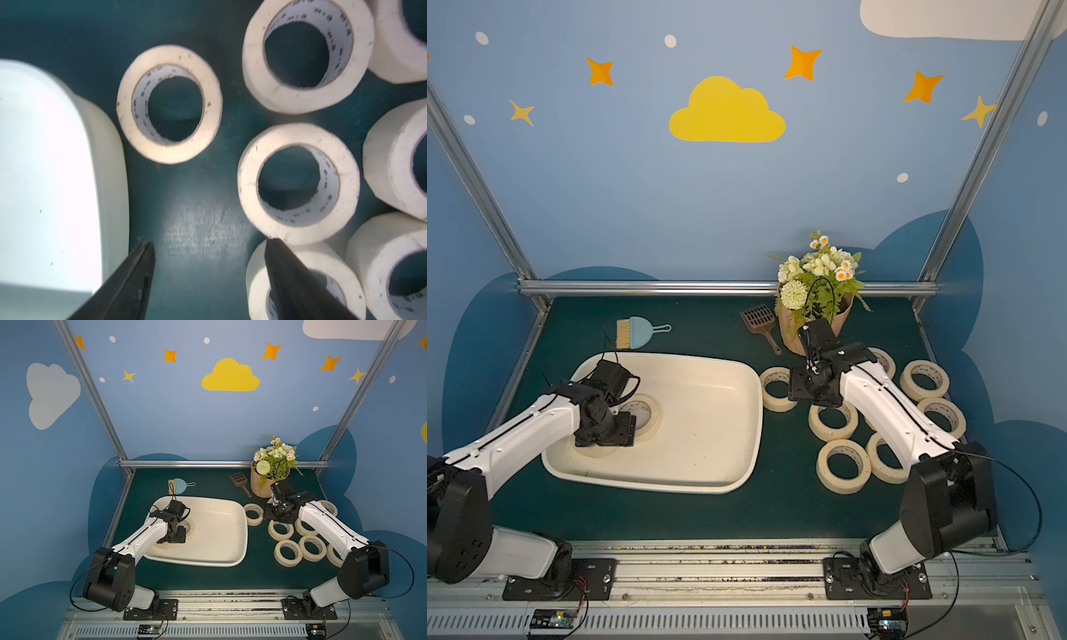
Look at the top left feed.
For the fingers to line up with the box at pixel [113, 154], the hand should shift 10.1 cm left.
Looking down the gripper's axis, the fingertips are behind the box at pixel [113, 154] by 11.3 cm.
